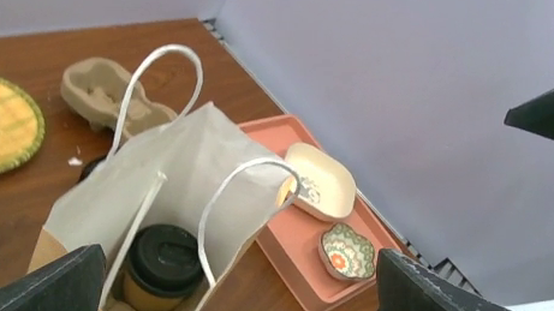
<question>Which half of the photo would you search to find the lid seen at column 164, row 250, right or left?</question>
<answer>Left.</answer>
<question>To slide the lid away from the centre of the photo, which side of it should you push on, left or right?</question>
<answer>Right.</answer>
